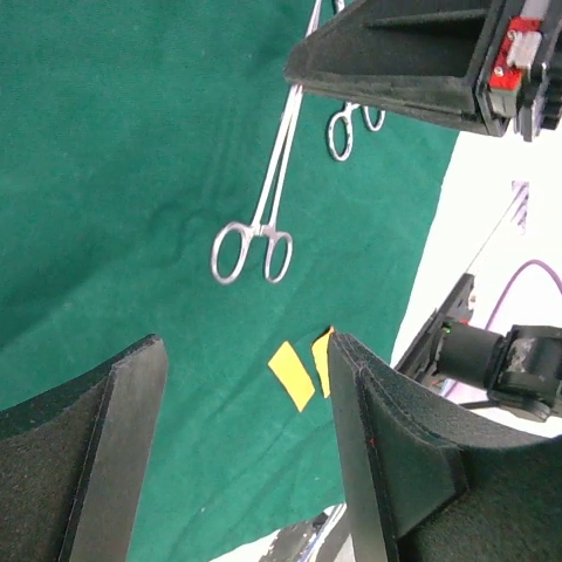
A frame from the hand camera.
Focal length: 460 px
Prompt: Say whether the scissors seen at (x=256, y=228) is less than 60 millimetres from the pincer tips.
A. No
B. Yes
Response: A.

